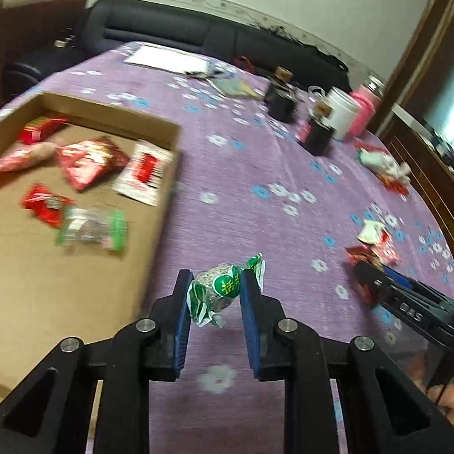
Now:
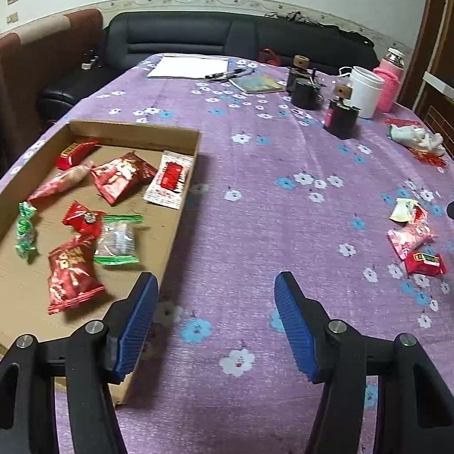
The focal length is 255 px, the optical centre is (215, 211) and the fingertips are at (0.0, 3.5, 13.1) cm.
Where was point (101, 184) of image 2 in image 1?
[67, 166]
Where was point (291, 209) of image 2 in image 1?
[266, 219]
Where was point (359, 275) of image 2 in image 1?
[331, 292]
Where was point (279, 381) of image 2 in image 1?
[261, 398]
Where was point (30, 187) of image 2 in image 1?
out of view
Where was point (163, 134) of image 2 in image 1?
[141, 122]
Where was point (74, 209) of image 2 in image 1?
[35, 190]
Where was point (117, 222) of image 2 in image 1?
[84, 213]
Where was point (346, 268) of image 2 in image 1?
[319, 283]
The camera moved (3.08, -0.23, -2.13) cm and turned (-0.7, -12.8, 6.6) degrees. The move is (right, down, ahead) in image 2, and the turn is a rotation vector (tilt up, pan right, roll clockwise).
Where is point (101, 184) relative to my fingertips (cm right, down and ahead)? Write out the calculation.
In image 1: (67, 166)
Lens distortion: too large to triangulate
Depth by eye ~ 25.5 cm
Right of the camera ~ -12.4 cm
Down from the camera ~ -2.9 cm
From the fingertips = (right, down, depth) - fingertips = (-12.4, -2.9, 25.5) - (0.0, 3.5, 13.1) = (-12.4, -6.4, 12.4) cm
Would closing now pinch that exact spot? no
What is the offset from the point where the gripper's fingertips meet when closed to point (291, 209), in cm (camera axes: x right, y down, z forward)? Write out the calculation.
In image 1: (266, 219)
Lens distortion: small
Without the rotation = (266, 219) rotated by (0.7, 12.8, -6.6) degrees = (329, 207)
Shift in x = 329 - 291 = 38 px
Pixels from centre = 329 - 215 = 114 px
Depth = (focal length * move right - pixels from centre * move ahead) / shift = (255 * 3.08 - 114 * (-2.13)) / 38 = (785.4 - (-242.82)) / 38 = 1028.22 / 38 = 27.1 cm
Right of the camera ~ 8.3 cm
Down from the camera ~ -0.2 cm
From the fingertips = (right, down, depth) - fingertips = (8.3, -0.2, 27.1) - (0.0, 3.5, 13.1) = (8.3, -3.7, 14.0) cm
Would closing now pinch that exact spot? no
